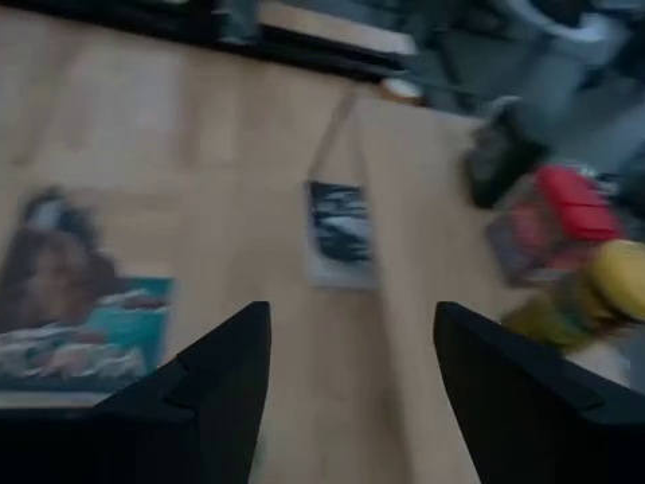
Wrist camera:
depth reading for the spot at (606, 92) (inches) = 114.3
depth reading for the spot at (116, 350) (inches) = 14.6
depth reading for the spot at (636, 214) (inches) = 85.0
depth reading for the spot at (464, 303) (inches) = 13.5
depth reading for the spot at (160, 164) (inches) = 20.2
